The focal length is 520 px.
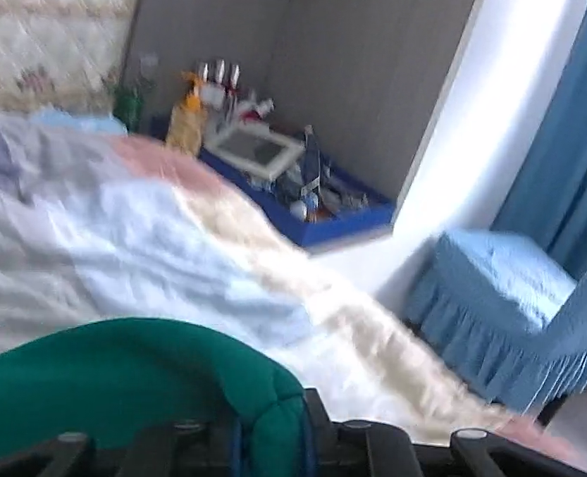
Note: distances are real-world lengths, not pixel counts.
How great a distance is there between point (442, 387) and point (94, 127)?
0.649 metres

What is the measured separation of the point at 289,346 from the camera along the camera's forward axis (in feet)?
1.353

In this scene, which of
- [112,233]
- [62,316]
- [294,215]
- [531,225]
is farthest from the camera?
[531,225]

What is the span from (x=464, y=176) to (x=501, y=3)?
0.440 m

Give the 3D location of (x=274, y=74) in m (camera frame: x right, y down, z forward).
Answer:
(-0.044, -0.401, 1.229)

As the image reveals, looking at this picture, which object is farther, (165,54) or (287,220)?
(165,54)

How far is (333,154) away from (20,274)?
0.843m

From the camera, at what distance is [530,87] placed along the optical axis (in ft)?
4.202

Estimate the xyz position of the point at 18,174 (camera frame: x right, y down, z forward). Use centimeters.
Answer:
(-28.8, -7.2, 49.3)

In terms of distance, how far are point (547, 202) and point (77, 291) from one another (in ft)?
4.811

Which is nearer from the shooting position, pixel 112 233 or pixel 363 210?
pixel 112 233

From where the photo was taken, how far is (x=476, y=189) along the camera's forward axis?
4.424ft

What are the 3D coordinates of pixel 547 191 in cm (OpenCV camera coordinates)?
(79.0, -15.4, 148.8)

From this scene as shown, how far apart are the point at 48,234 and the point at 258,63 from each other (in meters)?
0.871

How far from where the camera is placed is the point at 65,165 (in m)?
0.537

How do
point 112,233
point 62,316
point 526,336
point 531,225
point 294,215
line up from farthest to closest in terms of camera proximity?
point 531,225
point 526,336
point 294,215
point 112,233
point 62,316

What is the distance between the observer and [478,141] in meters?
1.197

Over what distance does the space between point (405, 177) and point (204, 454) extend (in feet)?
3.231

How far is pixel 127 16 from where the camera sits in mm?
875

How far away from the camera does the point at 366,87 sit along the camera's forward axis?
3.482 ft

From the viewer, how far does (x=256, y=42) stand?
116.2 cm

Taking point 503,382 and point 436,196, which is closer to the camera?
point 503,382

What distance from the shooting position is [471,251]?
1.218 m
